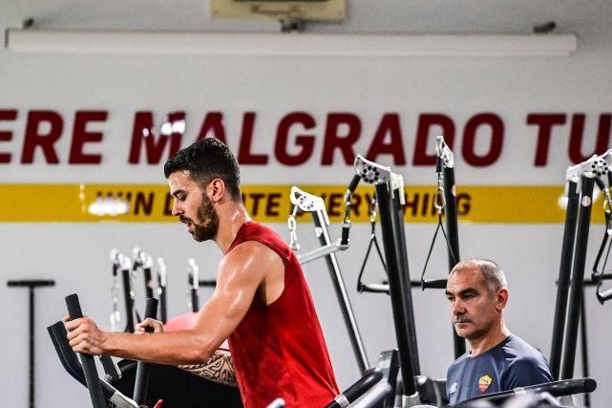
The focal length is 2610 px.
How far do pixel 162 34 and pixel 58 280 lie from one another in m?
2.02

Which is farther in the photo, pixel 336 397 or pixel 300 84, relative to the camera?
pixel 300 84

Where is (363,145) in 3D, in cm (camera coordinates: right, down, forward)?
(45, -45, 2042)

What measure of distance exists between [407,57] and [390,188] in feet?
28.3

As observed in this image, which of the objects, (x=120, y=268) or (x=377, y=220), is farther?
(x=377, y=220)

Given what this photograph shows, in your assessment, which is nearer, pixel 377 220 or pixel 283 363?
pixel 283 363

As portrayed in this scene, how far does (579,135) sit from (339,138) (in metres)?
1.95

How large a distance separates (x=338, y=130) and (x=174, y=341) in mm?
12654

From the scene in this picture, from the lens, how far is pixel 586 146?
68.4 feet

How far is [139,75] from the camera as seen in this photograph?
2010 cm

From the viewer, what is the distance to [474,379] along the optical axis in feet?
31.2

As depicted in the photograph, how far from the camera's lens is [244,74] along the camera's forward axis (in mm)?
20318

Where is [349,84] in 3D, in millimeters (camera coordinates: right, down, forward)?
(344, -936, 20517)

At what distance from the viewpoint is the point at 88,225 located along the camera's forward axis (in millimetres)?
19805

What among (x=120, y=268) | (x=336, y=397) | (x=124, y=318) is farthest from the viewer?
(x=124, y=318)

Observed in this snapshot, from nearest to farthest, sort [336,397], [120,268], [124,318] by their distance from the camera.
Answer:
[336,397] < [120,268] < [124,318]

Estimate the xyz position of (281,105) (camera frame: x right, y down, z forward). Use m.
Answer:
(-0.19, -0.77, 20.38)

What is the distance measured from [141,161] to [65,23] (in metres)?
1.21

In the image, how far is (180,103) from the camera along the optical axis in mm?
20152

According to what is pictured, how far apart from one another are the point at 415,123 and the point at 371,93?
0.42 m

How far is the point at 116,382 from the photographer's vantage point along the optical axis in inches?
429

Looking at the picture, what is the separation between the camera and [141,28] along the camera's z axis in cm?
2018

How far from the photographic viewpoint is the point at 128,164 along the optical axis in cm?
2003
